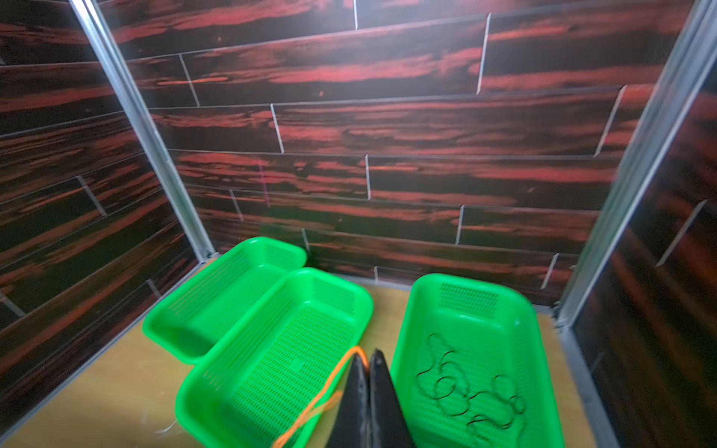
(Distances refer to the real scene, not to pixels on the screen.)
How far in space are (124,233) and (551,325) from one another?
1206 millimetres

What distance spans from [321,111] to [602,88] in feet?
1.69

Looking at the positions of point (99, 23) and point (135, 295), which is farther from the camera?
point (135, 295)

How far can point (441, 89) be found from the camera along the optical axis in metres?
0.48

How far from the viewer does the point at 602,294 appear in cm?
53.1

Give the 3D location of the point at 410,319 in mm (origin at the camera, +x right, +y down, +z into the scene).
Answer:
(105, 201, 552)

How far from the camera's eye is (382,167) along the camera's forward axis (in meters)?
0.60

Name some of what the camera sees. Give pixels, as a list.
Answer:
- black cable (458, 387)

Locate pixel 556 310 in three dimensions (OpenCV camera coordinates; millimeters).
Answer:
(494, 213, 641)

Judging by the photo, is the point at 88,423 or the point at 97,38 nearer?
the point at 88,423

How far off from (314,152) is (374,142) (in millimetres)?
162

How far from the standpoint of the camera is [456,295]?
629mm

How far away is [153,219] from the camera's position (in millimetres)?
822

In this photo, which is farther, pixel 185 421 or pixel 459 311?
pixel 459 311

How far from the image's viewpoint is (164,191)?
0.84 metres

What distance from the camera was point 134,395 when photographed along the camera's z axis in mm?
565

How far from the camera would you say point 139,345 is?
2.192ft

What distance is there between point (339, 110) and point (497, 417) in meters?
0.66
